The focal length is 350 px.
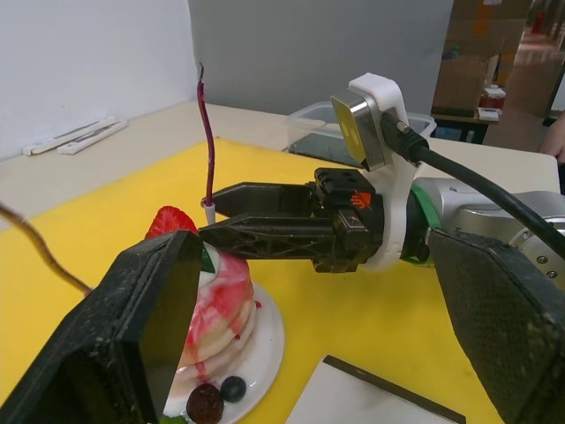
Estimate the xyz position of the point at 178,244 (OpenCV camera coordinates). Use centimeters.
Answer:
(-2.5, 0.7, 8.1)

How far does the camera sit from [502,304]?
0.067 m

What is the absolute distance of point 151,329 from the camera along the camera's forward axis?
0.062 metres

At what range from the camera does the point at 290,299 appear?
27.3 cm

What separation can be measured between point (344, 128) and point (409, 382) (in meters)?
0.158

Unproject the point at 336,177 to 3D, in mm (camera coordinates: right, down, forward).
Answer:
(32, -23, 213)

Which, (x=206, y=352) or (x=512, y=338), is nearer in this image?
(x=512, y=338)

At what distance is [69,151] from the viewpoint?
24.62 inches

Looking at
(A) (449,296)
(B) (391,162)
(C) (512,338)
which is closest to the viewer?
(C) (512,338)

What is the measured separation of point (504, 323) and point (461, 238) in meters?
0.024

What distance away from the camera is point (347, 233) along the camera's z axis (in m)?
0.183

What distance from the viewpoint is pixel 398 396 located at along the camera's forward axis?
20.7cm

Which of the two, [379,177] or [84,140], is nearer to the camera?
[379,177]

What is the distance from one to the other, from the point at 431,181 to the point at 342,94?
87 mm

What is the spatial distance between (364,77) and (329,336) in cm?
16.8

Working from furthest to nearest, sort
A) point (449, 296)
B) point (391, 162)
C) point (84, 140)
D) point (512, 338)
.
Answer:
point (84, 140), point (391, 162), point (449, 296), point (512, 338)

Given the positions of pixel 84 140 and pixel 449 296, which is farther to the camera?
pixel 84 140

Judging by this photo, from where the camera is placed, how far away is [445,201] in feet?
0.672

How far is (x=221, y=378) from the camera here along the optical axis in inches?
8.13

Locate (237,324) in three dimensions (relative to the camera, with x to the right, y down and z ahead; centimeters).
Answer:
(-2.7, 6.3, 20.0)

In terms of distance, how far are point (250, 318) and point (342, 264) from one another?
66mm

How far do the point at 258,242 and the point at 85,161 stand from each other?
1.762ft

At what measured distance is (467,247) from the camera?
8.0 cm
